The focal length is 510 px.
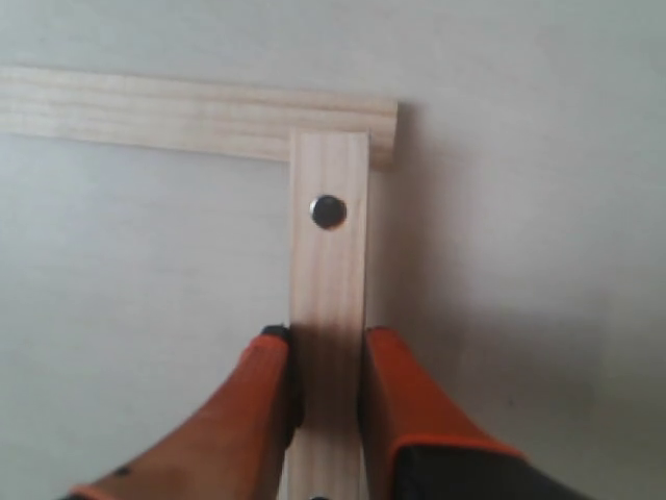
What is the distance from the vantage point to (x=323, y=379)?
0.297 feet

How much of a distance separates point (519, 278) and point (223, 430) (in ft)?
0.298

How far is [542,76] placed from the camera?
0.126 m

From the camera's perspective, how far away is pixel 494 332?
137 millimetres

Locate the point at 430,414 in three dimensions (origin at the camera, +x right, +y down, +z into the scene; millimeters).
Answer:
(14, 27, 76)

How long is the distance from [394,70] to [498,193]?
0.041 m

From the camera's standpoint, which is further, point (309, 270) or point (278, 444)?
point (309, 270)

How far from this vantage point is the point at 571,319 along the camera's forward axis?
0.134 m

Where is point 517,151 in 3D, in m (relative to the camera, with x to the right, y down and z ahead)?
(0.047, -0.019, 0.129)

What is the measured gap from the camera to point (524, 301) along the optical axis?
0.135 metres

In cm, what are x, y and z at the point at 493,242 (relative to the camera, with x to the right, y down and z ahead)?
(4.2, 0.4, 13.3)

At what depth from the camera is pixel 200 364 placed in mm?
147

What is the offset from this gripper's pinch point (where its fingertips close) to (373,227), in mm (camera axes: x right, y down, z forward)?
(12, -32, 15)

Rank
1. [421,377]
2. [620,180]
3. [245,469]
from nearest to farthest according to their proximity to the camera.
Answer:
[245,469], [421,377], [620,180]

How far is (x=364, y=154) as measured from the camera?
101mm

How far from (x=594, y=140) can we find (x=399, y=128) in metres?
0.048

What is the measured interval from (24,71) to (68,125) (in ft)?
0.059

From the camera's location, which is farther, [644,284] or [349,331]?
[644,284]

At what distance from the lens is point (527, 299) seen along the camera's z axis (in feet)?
0.441

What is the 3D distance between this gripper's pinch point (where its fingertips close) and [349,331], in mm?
17

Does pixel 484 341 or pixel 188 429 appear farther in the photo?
pixel 484 341

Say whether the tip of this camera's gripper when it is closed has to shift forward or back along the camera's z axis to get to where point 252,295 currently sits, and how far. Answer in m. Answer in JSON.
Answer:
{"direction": "forward", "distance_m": 0.021}

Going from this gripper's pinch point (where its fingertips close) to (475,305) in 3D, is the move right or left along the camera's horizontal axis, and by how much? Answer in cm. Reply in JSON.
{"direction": "right", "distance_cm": 3.8}

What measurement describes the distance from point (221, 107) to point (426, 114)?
0.169 ft

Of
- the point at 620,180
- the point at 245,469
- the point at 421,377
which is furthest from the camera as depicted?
the point at 620,180

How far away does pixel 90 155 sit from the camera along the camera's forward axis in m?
0.140
